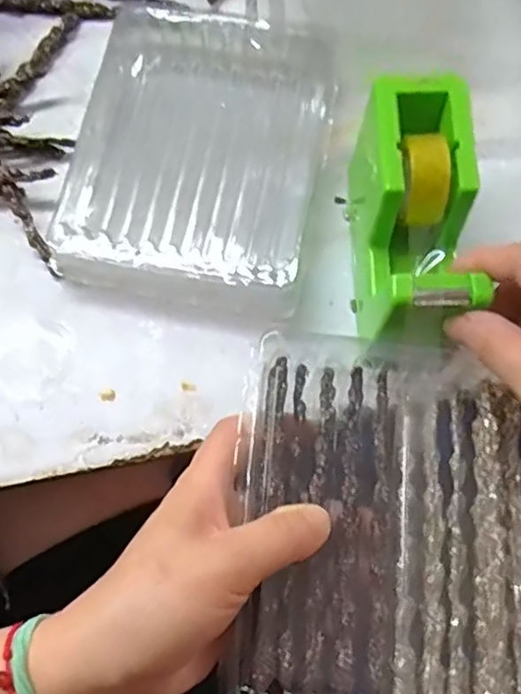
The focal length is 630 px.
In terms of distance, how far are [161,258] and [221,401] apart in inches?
3.35

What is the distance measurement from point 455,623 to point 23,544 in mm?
322

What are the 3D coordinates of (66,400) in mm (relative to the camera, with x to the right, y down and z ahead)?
(-109, 30, 345)

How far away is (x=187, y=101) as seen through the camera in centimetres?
42.1

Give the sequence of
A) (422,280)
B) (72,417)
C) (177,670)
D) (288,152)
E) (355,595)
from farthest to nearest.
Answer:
(288,152) → (72,417) → (422,280) → (355,595) → (177,670)

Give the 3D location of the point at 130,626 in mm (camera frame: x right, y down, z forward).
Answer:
(-50, 108, 230)

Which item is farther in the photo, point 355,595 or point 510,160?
point 510,160

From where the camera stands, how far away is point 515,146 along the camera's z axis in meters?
0.413

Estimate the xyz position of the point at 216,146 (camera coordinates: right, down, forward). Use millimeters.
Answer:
(-28, -126, 410)

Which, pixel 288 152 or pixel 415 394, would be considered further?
pixel 288 152

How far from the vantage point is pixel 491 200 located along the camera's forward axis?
0.398 m

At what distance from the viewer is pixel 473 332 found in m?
0.288

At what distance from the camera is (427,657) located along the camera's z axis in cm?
26.7

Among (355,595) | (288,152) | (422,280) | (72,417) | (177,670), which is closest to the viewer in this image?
(177,670)

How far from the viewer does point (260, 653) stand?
10.02 inches

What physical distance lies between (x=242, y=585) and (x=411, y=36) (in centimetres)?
36.4

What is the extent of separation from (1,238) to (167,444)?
0.543 feet

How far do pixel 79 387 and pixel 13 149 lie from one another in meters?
0.165

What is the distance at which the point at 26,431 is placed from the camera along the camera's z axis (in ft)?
1.108

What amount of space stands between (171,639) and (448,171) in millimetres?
247

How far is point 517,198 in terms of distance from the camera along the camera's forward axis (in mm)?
401

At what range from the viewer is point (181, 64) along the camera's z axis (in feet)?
1.393
